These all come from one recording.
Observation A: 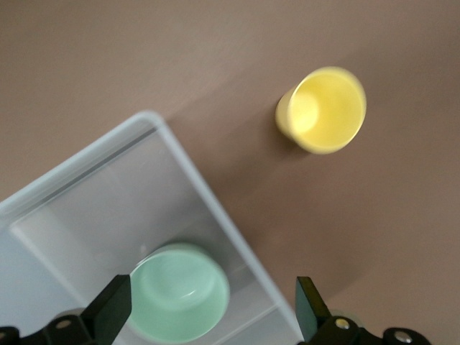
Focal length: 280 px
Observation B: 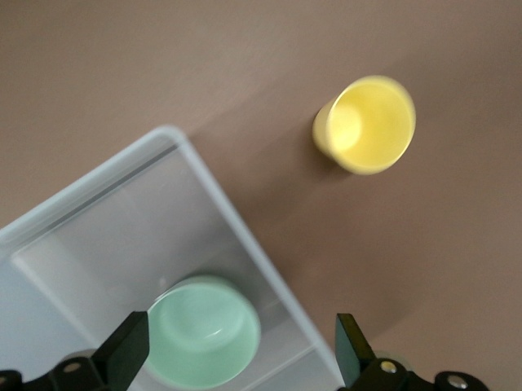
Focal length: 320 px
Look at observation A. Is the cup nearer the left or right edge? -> right
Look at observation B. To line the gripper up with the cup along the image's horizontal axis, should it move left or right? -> right
